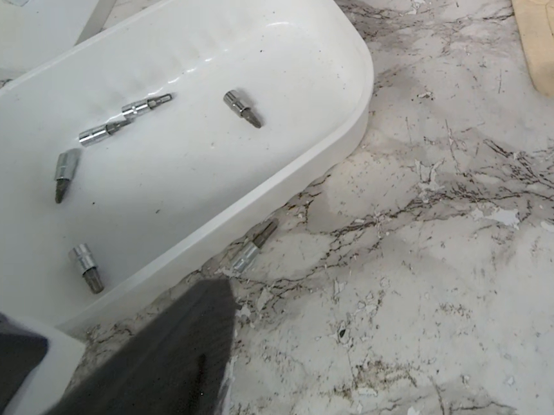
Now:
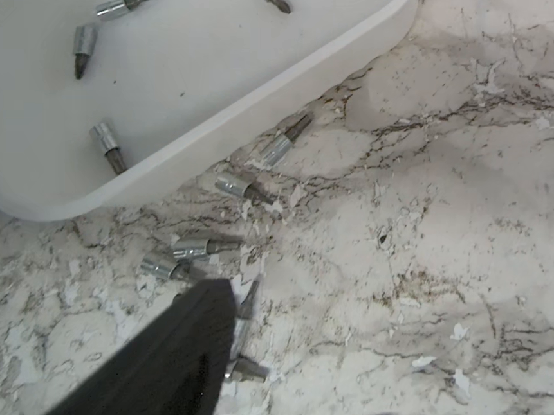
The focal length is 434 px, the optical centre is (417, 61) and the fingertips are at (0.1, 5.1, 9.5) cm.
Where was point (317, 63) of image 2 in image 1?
[291, 173]
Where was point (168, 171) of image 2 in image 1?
[148, 286]
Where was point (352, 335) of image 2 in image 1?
out of view
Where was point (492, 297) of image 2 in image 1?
[440, 379]
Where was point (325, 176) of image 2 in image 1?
[289, 278]
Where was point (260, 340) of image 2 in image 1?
out of view
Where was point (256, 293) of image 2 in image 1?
[225, 398]
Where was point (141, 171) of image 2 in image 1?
[127, 289]
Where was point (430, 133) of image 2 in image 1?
[382, 231]
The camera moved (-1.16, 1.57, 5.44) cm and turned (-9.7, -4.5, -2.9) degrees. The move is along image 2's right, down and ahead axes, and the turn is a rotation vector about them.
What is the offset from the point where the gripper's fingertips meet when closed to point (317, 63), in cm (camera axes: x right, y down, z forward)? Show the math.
Same point in image 1: (291, 173)
Lens distortion: small, but non-square pixels can throw off triangulation
Depth by eye: about 20.6 cm
Right of the camera = (x - centre x) * depth / focal length = (317 - 417) * 20.6 / 434 = -4.7 cm
Down from the camera = (y - centre y) * depth / focal length = (63 - 61) * 20.6 / 434 = 0.1 cm
Offset = (right, down, depth) - fingertips = (-4.7, 0.1, 20.6) - (0.1, 5.1, 9.5) = (-4.8, -5.0, 11.1) cm
Between the fingers? no
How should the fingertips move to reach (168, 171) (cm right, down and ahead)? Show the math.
Same point in image 1: (148, 286)
Lens distortion: small
Corrected for the turn = (148, 286) rotated by (9.7, 4.5, 2.9) degrees = (200, 181)
Shift in x = 200 - 168 = 32 px
Pixels from centre = 200 - 417 = -217 px
Depth = (focal length * move right - pixels from centre * move ahead) / shift = (434 * (-1.16) - (-217) * 5.44) / 32 = (-503.44 - (-1180.48)) / 32 = 677.04 / 32 = 21.2 cm
Right of the camera: about -12.2 cm
Down from the camera: about 5.1 cm
Offset = (right, down, depth) - fingertips = (-12.2, 5.1, 21.2) - (0.1, 5.1, 9.5) = (-12.3, 0.0, 11.7) cm
Between the fingers? no
